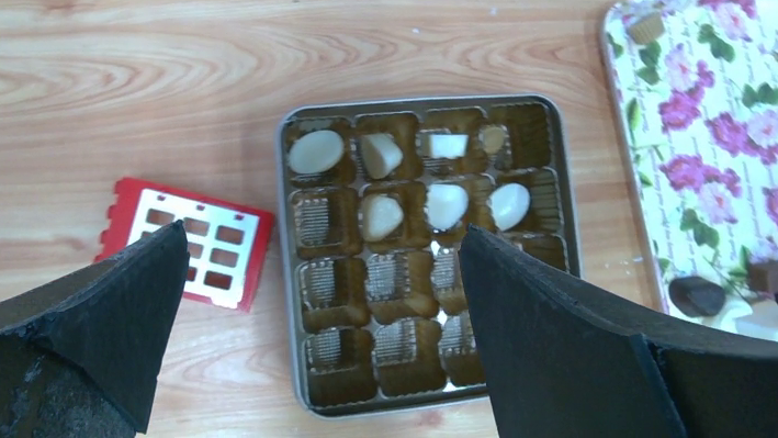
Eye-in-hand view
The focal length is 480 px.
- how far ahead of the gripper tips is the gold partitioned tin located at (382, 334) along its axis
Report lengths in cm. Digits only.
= 3.3
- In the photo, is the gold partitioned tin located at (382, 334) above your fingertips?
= no
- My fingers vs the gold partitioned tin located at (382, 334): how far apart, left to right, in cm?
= right: 3.6
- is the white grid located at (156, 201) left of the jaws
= yes
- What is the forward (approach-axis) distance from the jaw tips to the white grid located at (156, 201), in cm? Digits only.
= 9.1
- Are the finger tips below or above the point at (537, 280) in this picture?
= above
